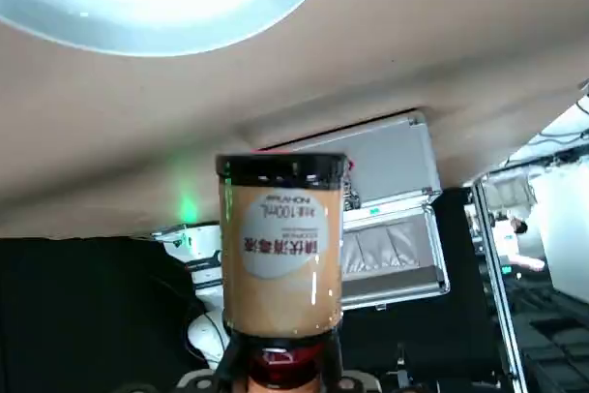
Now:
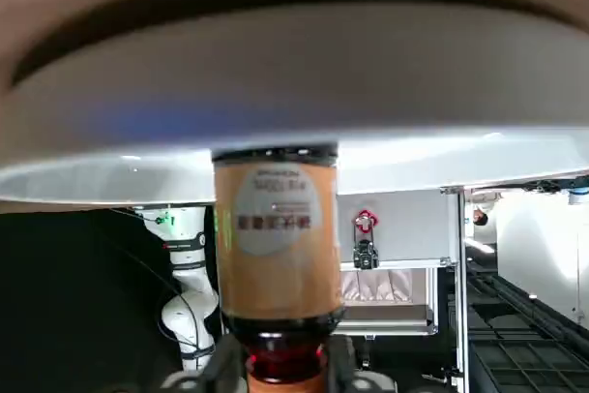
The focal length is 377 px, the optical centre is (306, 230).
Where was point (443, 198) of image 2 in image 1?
[414, 130]
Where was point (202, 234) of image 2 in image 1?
[219, 252]
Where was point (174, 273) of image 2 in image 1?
[197, 292]
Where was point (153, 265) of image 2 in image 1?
[176, 287]
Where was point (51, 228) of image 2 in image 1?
[76, 252]
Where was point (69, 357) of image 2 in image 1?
[97, 375]
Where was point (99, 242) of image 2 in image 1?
[122, 265]
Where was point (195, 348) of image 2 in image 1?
hidden
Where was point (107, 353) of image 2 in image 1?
[136, 373]
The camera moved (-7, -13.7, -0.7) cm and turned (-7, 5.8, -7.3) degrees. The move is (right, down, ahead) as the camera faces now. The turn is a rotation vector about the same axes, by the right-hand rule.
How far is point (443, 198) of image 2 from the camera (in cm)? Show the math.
Match in image 1: (414, 130)
Lens distortion: small
With the camera's turn undone = (414, 130) rotated by (7, -5.8, 7.3) degrees = (392, 95)
Disparity in y = 95 - 198 = -103 px
Pixels from centre = 95 - 230 = -135 px
Depth = (focal length * move down - pixels from centre * move ahead) / disparity = (377 * (-13.7) - (-135) * (-0.7)) / (-103) = (-5164.9 - 94.5) / (-103) = -5259.4 / (-103) = 51.1 cm
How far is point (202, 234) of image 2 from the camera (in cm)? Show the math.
Match in image 1: (219, 252)
Lens distortion: small
With the camera's turn undone = (219, 252) rotated by (7, -5.8, 7.3) degrees = (178, 192)
Disparity in y = 192 - 234 = -42 px
Pixels from centre = 192 - 230 = -38 px
Depth = (focal length * move down - pixels from centre * move ahead) / disparity = (377 * (-13.7) - (-38) * (-0.7)) / (-42) = (-5164.9 - 26.6) / (-42) = -5191.5 / (-42) = 123.6 cm
